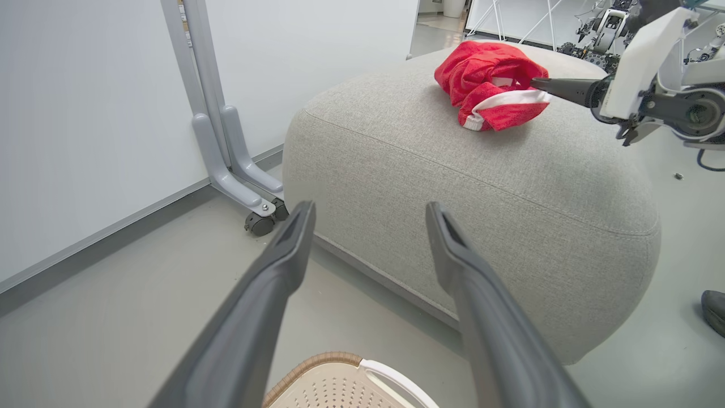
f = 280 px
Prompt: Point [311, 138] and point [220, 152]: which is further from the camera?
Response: Point [220, 152].

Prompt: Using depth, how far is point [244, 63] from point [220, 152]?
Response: Approximately 216 millimetres.

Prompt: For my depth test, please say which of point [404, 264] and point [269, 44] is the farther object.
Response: Point [269, 44].

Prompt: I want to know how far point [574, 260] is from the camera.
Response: Approximately 294 millimetres.

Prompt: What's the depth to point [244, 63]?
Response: Approximately 638 millimetres.

